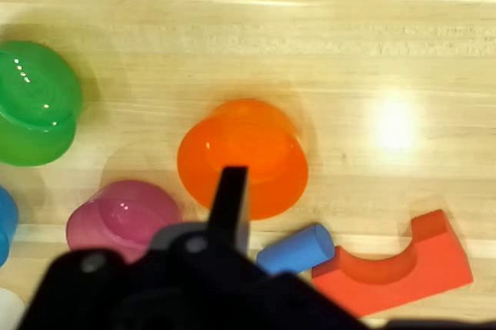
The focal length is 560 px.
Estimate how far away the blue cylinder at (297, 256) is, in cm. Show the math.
Real size ≈ 3.7 cm
Edges: (288, 237), (303, 270)
Size in pixels = sqrt((303 - 288)^2 + (270 - 237)^2) = 36 px
Depth = focal length * real size / size in pixels = 560 * 3.7 / 36 = 57.6 cm
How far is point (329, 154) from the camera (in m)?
0.544
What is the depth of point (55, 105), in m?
0.532
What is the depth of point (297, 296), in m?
0.091
